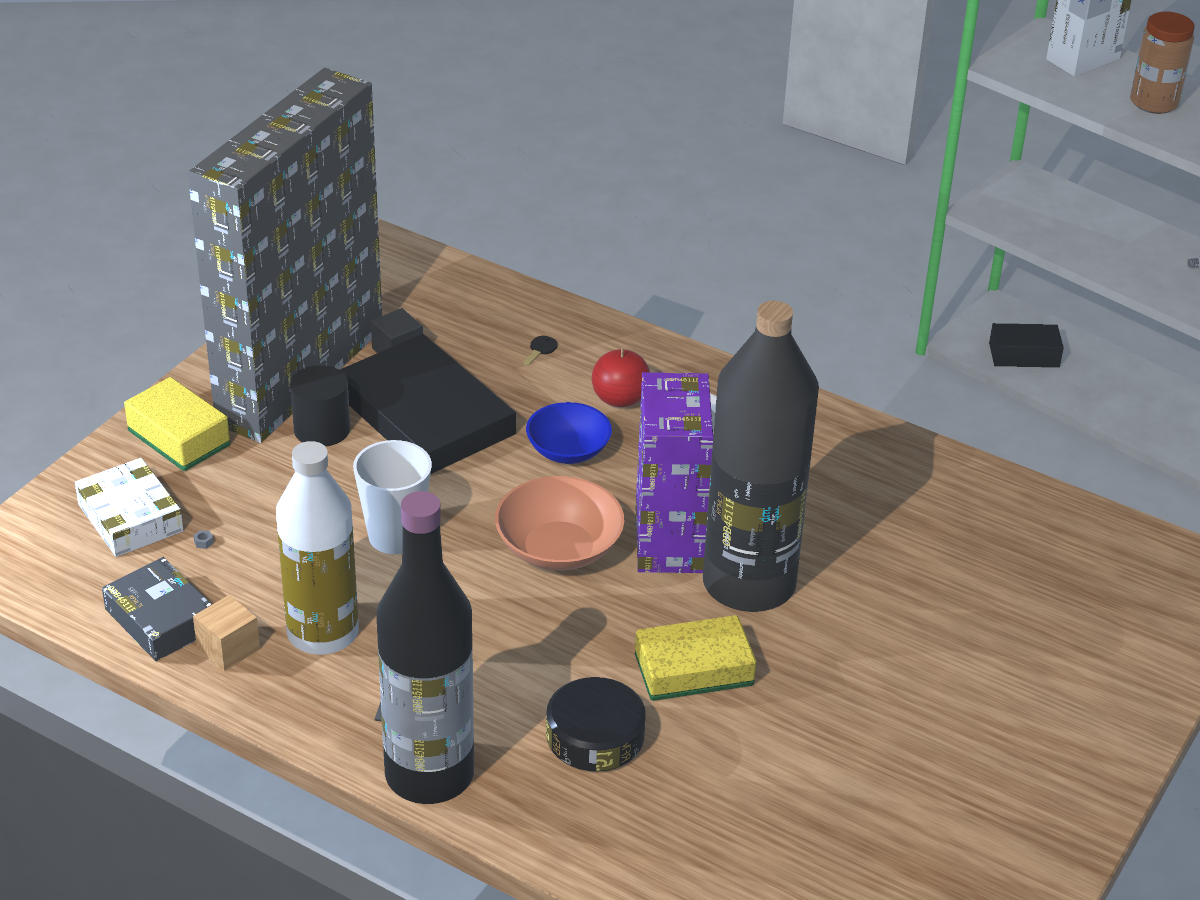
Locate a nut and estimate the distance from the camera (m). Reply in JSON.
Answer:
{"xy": [201, 542], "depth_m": 2.090}

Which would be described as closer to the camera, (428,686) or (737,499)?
(428,686)

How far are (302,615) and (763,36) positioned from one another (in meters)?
2.788

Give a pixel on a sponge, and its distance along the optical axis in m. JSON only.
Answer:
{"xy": [177, 423], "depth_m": 2.176}

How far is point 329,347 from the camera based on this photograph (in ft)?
7.458

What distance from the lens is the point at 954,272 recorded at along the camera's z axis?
3888 millimetres

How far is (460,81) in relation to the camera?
4339mm

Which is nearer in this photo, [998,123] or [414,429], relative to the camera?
[414,429]

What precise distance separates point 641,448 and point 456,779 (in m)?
0.368

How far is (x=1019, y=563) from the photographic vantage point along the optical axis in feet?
6.922

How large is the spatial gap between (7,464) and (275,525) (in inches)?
56.64

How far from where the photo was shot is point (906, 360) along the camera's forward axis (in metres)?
3.691

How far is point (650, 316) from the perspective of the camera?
3766 mm

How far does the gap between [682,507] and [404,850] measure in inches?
39.66

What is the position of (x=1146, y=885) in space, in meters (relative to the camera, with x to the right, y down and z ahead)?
(0.701, 0.559, 2.855)

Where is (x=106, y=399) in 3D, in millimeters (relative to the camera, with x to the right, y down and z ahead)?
(-788, -81, 3556)

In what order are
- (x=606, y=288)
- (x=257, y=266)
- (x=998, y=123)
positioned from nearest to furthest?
(x=257, y=266) < (x=606, y=288) < (x=998, y=123)

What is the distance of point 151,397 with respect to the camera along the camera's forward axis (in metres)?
2.206

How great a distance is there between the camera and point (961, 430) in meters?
3.554
